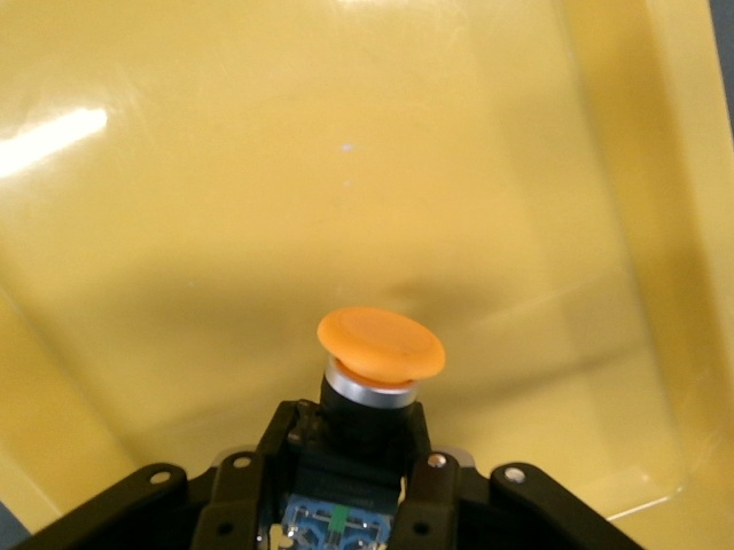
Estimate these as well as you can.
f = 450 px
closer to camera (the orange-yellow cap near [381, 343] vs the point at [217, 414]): the orange-yellow cap near [381, 343]
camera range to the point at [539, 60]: 6 inches
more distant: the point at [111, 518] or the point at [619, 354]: the point at [619, 354]
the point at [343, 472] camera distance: 5 inches
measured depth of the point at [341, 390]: 5 inches
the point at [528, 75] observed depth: 6 inches
